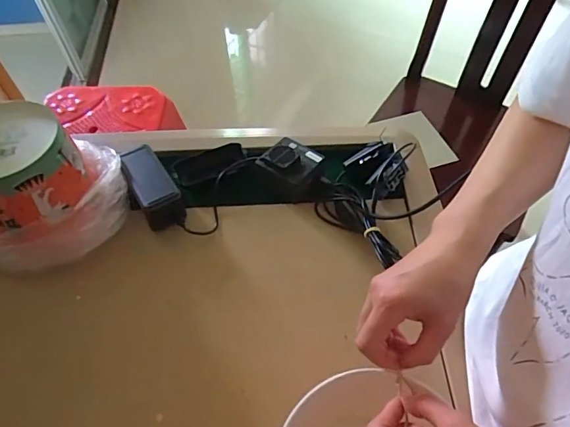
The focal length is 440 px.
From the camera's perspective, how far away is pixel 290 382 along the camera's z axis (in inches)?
20.38

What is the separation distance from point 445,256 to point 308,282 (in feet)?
0.841

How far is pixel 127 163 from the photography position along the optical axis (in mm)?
630

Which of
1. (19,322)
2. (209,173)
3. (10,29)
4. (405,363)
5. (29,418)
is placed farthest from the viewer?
(10,29)

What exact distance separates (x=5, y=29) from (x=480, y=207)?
8.333ft

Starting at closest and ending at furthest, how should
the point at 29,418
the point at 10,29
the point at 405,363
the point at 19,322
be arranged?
the point at 405,363 → the point at 29,418 → the point at 19,322 → the point at 10,29

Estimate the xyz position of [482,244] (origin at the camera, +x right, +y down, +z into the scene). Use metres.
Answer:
(0.157, 0.025, 0.351)

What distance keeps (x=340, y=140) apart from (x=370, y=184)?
119 mm

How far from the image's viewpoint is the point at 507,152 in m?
0.369

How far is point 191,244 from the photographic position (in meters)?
0.598

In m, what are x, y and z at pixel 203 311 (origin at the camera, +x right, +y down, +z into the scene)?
(-0.104, 0.125, 0.562)

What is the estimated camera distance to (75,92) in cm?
104.9

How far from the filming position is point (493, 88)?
3.917 feet

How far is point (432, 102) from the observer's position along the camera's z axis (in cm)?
124.4

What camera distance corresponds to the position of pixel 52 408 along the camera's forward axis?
0.485 metres

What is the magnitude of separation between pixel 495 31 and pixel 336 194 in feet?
2.599

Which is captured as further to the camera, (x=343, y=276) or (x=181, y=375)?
(x=343, y=276)

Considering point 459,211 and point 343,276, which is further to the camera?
point 343,276

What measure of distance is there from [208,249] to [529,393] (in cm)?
40.2

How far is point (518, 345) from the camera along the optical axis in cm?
35.7

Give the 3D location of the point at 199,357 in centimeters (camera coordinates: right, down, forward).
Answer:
(-10.3, 17.4, 53.1)

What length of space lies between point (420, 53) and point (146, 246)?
102.1 centimetres

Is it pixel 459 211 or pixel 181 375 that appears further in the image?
pixel 181 375
